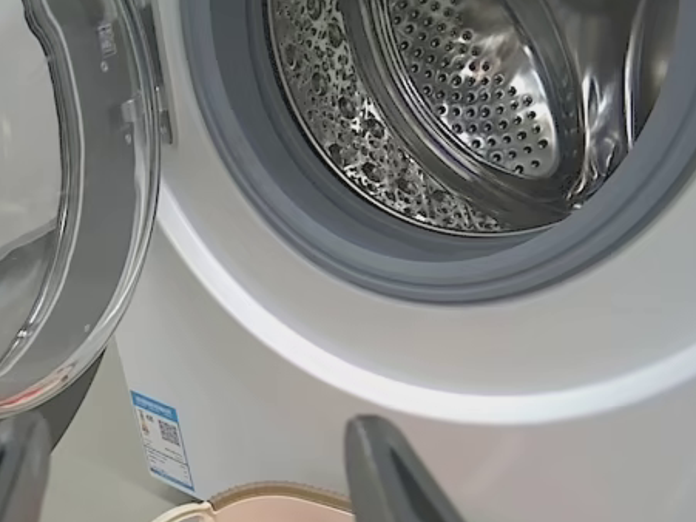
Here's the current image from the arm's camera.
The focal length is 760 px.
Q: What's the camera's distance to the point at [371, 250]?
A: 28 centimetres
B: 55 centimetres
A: B: 55 centimetres
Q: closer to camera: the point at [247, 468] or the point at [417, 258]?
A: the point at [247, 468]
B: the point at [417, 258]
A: B: the point at [417, 258]
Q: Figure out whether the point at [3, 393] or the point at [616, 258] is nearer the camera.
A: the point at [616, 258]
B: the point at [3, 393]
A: B: the point at [3, 393]
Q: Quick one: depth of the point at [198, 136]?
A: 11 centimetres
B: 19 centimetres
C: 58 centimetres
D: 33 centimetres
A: C: 58 centimetres
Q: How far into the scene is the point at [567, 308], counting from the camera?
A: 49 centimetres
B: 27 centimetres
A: A: 49 centimetres
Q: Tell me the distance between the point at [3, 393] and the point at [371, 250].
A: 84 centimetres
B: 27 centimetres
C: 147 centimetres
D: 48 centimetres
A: B: 27 centimetres
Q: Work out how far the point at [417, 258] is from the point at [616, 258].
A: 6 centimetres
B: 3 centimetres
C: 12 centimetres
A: C: 12 centimetres
